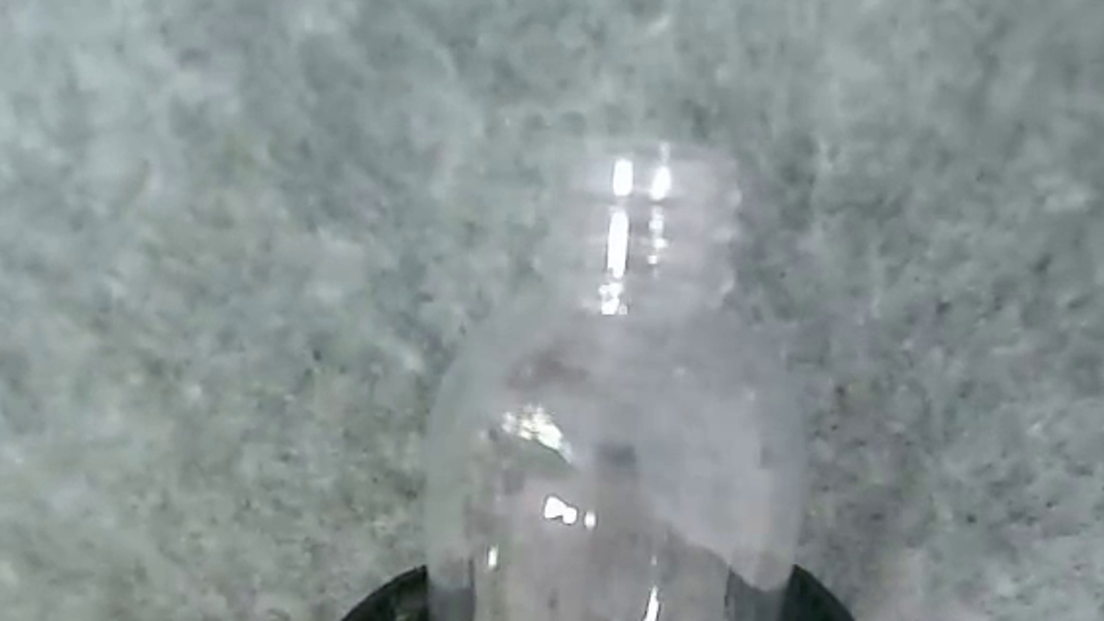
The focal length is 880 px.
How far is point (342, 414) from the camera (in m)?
0.12
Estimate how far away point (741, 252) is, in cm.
11.5
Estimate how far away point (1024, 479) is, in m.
0.13
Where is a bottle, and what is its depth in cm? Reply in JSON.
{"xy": [614, 440], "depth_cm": 11.2}
